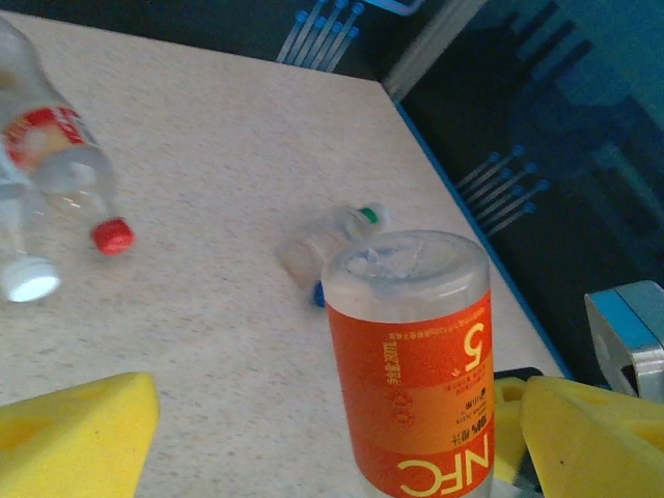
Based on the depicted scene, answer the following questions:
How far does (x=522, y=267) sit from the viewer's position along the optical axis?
71.5 centimetres

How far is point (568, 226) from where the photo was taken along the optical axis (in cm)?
65.0

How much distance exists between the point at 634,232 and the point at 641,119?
0.16m

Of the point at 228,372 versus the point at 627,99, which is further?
the point at 627,99

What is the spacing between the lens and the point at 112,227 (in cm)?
32.8

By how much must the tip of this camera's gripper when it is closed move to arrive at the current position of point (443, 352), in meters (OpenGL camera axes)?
(0.033, 0.002, -0.030)

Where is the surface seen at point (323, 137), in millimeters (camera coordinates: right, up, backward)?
(-14, 172, -628)

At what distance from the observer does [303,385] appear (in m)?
0.40

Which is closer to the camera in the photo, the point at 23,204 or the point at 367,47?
the point at 23,204

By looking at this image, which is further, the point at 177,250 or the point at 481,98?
the point at 481,98

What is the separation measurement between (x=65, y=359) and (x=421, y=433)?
288mm

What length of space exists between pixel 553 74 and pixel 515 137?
109 mm

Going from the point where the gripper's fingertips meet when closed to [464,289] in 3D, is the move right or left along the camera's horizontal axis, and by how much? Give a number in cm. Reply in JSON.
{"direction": "right", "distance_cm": 3.9}

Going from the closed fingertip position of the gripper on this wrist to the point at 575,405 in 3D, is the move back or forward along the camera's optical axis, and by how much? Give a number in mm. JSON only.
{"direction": "back", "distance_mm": 20}

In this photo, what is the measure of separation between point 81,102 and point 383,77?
22.93 inches

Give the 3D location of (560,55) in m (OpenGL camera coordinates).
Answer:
(0.357, 0.301, -0.622)

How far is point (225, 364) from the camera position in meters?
0.37

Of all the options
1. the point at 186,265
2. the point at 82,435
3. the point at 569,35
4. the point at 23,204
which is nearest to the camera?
the point at 82,435

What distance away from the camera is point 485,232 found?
75.8 centimetres

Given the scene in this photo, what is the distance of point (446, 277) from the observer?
12.3 cm

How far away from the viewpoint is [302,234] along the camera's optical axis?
0.43 meters

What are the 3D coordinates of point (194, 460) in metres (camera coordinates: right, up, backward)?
(-0.108, -0.166, -0.313)

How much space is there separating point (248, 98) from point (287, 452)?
18.27 inches

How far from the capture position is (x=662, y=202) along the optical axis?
55.6 cm

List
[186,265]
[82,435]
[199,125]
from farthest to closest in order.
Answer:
[199,125] → [186,265] → [82,435]

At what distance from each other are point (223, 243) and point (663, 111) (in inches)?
23.78

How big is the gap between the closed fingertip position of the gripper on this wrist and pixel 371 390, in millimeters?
44
